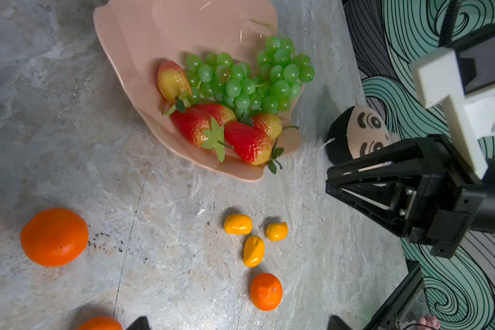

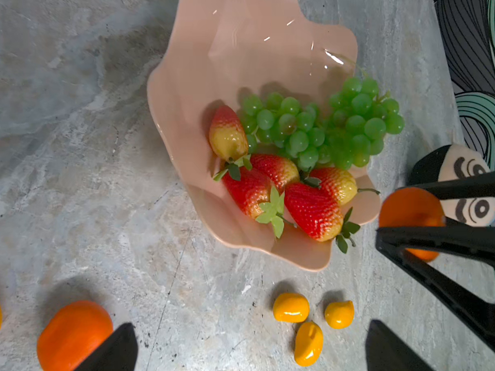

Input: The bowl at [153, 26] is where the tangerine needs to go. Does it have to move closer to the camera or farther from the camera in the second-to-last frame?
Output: farther
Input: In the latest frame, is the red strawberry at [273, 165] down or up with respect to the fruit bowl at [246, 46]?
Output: down
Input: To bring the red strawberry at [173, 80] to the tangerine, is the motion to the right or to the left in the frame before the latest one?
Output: left
